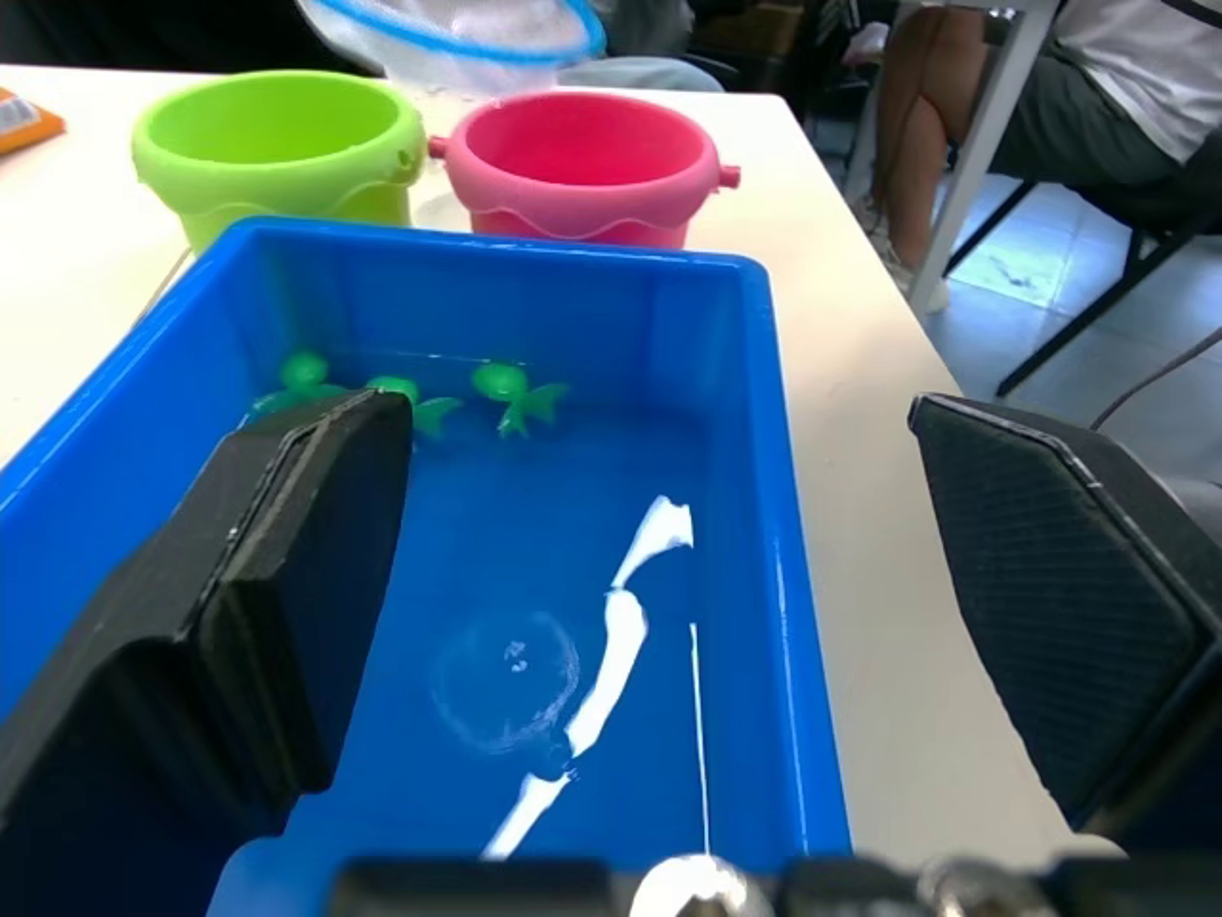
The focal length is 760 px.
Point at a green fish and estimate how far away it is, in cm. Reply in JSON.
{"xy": [503, 383], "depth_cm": 28.3}
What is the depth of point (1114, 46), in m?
1.114
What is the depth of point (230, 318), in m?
0.254
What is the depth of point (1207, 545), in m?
0.061
